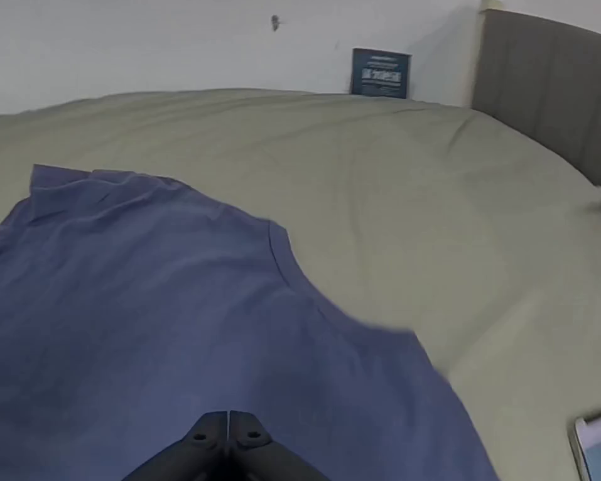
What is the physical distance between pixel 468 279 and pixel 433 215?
10.6cm

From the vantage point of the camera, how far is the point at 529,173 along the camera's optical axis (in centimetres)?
52.3

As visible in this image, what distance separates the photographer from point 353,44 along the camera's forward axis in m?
0.926

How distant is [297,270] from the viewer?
0.314m

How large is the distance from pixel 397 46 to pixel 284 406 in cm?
103.2

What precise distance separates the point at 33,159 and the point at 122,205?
0.304 meters

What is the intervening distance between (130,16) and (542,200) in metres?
1.037

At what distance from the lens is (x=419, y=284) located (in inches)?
12.63

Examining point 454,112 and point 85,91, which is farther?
point 85,91

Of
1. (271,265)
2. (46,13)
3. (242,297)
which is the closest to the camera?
(242,297)

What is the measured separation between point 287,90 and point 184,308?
784mm

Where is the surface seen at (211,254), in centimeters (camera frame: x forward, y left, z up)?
(31.4, 7.9, -1.2)

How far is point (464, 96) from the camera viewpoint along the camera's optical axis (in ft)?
3.370

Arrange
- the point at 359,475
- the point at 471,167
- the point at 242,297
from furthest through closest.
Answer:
the point at 471,167 > the point at 242,297 > the point at 359,475

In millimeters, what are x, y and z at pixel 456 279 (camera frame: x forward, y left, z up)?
(329, -153, -35)

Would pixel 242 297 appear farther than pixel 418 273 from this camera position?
No

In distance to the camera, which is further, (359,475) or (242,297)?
(242,297)

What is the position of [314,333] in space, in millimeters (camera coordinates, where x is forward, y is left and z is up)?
(262, -12, -69)

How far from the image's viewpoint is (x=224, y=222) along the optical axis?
348 millimetres

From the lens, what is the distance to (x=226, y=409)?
0.673 feet

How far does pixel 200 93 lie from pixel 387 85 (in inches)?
21.66

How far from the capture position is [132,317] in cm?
25.1

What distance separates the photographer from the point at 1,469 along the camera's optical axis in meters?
0.134
